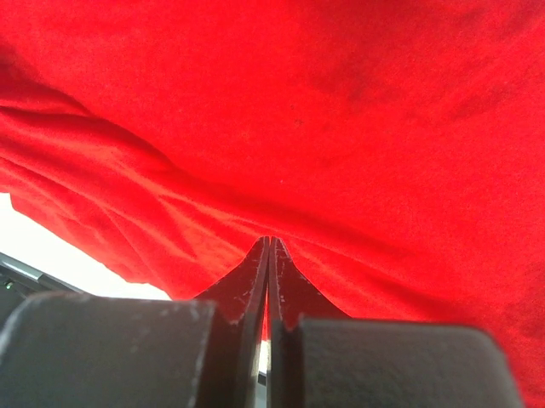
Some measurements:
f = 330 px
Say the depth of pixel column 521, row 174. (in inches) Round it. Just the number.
7
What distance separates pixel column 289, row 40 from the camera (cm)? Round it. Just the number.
16
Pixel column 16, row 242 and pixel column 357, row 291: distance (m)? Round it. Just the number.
0.38
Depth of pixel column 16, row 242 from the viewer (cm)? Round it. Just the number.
36
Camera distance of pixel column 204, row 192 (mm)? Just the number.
237
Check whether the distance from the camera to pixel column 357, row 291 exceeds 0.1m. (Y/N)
Y
